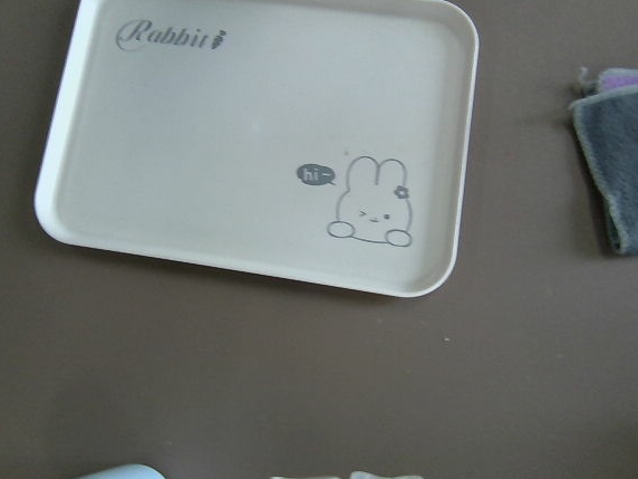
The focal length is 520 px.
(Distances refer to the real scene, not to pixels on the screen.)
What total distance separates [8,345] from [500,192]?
373 mm

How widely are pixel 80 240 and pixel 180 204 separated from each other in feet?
0.252

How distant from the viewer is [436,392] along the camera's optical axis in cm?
34.9

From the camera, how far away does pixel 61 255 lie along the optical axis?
380 millimetres

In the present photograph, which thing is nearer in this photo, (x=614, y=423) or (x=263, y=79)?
(x=614, y=423)

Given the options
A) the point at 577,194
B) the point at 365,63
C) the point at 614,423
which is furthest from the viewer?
the point at 365,63

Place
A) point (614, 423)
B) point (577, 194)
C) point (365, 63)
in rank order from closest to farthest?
point (614, 423), point (577, 194), point (365, 63)

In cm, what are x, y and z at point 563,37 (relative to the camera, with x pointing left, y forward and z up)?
(-18.1, 38.7, 14.9)

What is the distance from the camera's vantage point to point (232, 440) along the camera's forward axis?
0.351 meters

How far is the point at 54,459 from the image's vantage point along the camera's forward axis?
0.355 meters

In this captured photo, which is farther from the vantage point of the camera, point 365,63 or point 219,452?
point 365,63

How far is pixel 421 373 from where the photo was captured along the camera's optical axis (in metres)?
0.352

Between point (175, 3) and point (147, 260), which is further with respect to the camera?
point (175, 3)

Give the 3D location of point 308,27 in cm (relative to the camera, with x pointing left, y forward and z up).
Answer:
(0.8, 39.9, 16.3)

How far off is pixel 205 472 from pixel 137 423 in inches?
2.31

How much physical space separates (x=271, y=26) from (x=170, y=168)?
0.443 feet

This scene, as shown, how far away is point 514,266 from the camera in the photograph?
360mm

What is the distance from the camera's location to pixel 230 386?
35.7cm

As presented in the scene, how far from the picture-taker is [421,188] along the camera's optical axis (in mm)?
373

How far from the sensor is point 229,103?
392mm

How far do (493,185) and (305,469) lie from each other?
0.236 metres

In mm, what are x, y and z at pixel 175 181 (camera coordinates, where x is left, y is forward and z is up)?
(107, 384, 43)

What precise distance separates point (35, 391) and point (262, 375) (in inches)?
6.52
